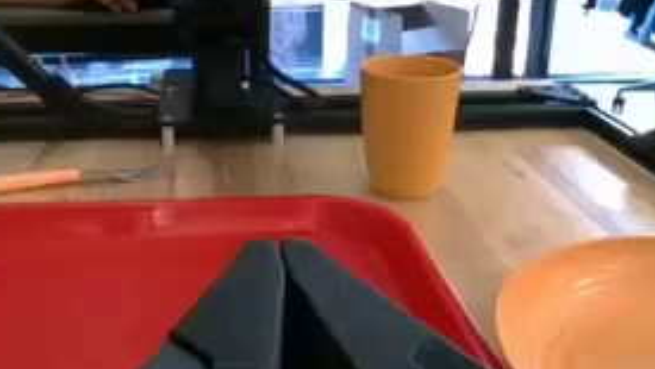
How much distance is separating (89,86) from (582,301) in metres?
0.594

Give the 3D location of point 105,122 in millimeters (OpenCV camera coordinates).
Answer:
(-219, -61, 741)

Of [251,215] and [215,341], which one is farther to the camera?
[251,215]

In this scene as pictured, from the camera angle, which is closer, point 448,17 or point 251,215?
point 251,215

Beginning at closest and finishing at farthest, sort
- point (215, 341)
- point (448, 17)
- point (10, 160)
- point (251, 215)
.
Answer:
1. point (215, 341)
2. point (251, 215)
3. point (10, 160)
4. point (448, 17)

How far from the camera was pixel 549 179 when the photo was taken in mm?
689

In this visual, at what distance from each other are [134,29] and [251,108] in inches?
13.09

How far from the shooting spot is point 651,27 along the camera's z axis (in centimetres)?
260.7

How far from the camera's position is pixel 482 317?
0.477m

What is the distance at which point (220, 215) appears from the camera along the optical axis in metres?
0.563

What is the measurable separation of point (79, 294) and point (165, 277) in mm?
56

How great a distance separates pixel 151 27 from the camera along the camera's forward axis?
3.270 feet

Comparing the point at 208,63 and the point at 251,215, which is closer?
the point at 251,215

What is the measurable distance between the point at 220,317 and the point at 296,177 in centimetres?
59.2

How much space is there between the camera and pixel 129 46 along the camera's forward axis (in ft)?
3.296

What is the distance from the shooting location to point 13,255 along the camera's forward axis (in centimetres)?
50.7

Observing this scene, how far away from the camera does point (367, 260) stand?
52.8 centimetres

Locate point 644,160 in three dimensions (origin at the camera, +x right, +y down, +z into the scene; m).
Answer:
(0.275, -0.023, 0.734)

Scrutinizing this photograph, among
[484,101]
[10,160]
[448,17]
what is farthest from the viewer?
[448,17]

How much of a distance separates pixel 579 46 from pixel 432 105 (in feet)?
9.378

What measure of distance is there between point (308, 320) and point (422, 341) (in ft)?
0.044

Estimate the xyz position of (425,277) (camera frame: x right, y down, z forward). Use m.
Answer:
(0.056, 0.055, 0.481)

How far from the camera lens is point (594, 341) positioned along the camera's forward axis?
46.1 cm
